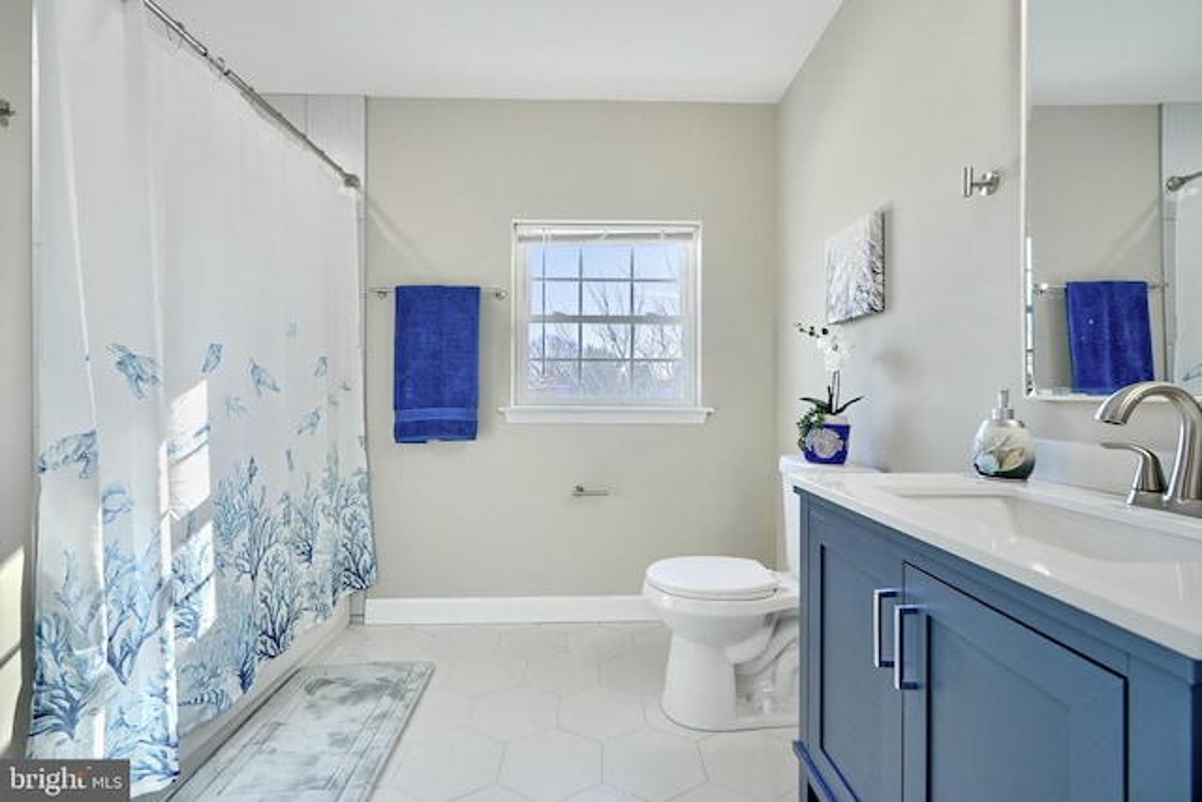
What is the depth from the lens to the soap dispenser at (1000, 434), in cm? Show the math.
Opposite edges: (1003, 389), (1003, 478)
Actual size parallel to the image plane ≈ 16.5 cm
Size in pixels = 478 - 389 = 89 px
Focal length ≈ 560 px
Depth = focal length · actual size / size in pixels = 560 · 16.5 / 89 = 103.8 cm
